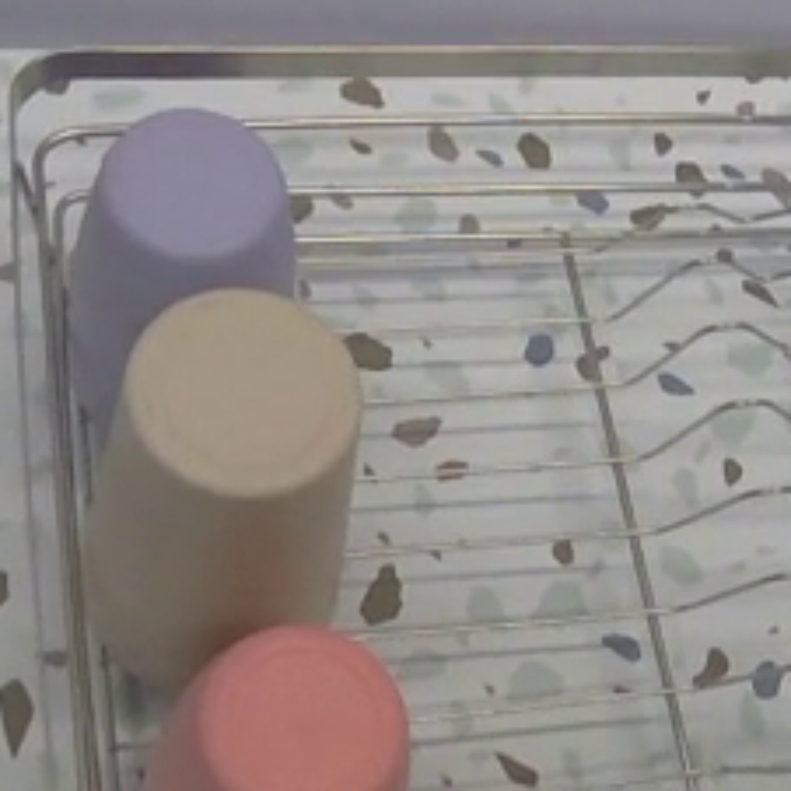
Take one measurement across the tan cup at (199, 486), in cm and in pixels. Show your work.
Physical size ≈ 6.7 cm
Endpoints: (98, 472), (348, 508)
Apparent size = √((348 - 98)² + (508 - 472)²) = 253 px
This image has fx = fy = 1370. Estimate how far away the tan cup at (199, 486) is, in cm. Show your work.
Distance from the camera = focal length · physical size / apparent size = 1370 · 6.7 / 253 = 36.3 cm
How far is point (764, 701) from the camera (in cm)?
51.1
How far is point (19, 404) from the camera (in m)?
0.504
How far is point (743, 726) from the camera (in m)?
0.506
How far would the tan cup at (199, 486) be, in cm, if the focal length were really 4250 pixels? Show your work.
Distance from the camera = focal length · physical size / apparent size = 4250 · 6.7 / 253 = 112.5 cm
